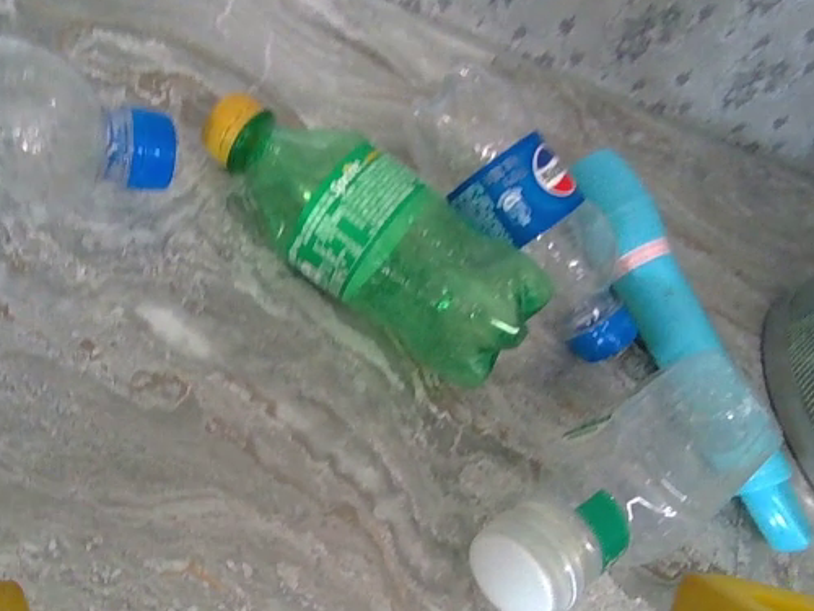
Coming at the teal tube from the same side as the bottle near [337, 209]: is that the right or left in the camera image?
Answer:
left
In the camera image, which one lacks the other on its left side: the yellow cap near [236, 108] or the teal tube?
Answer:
the yellow cap
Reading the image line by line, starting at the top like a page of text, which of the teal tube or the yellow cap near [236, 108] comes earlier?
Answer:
the yellow cap
